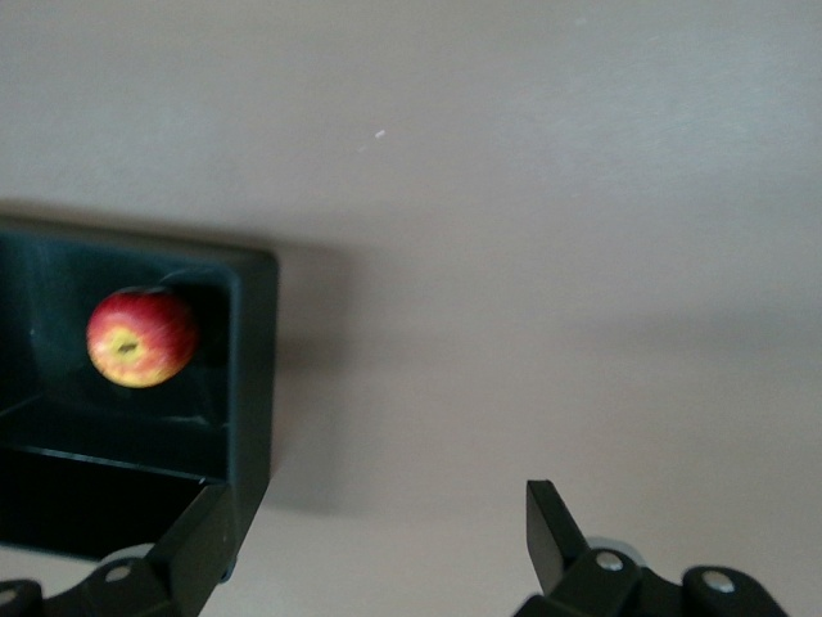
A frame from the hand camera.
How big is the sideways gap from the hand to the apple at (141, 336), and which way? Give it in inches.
7.3 inches to the left
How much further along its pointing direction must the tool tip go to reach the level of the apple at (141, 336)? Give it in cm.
~20.0 centimeters
